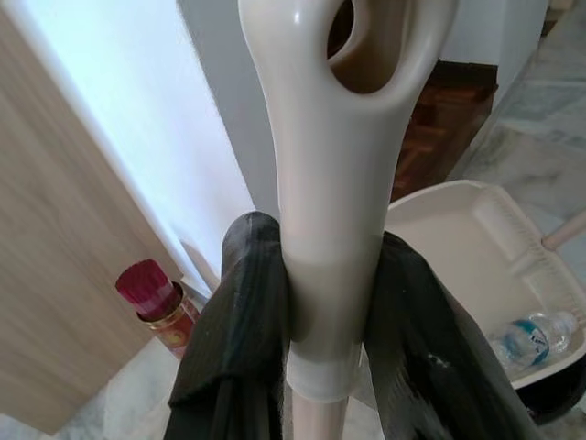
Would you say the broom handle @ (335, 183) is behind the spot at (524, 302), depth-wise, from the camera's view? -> no
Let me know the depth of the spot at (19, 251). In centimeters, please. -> It's roughly 77.2 cm from the lens.
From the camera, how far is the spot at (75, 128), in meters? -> Somewhere near 0.762 m.
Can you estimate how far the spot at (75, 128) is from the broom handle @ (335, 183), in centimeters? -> That's roughly 85.7 cm.
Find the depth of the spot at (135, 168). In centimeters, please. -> I'd say 69.0 cm.
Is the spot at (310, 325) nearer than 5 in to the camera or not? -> yes
